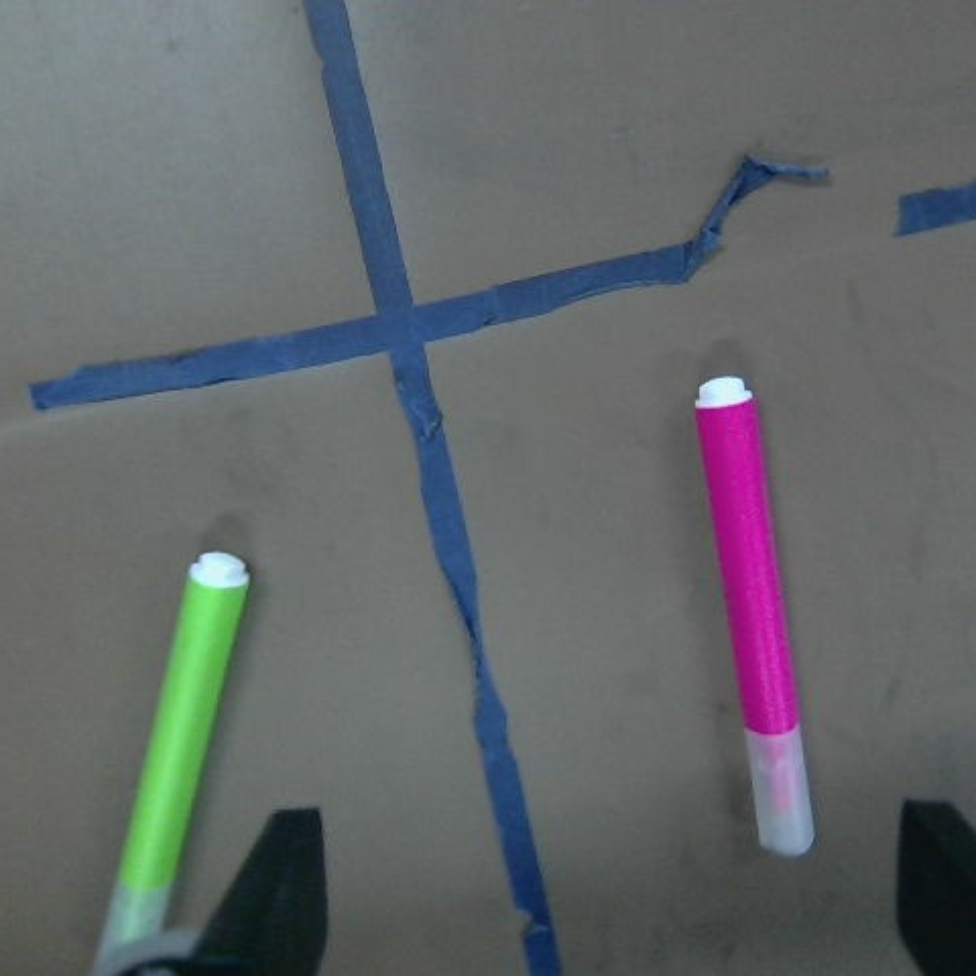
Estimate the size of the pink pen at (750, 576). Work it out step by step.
True size ≈ 13.7 cm
Endpoints: (721, 379), (792, 854)
Size in pixels = sqrt((792 - 721)^2 + (854 - 379)^2) = 480 px
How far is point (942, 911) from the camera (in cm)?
13.0
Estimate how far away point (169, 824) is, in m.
0.263
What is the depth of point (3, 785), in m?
0.272
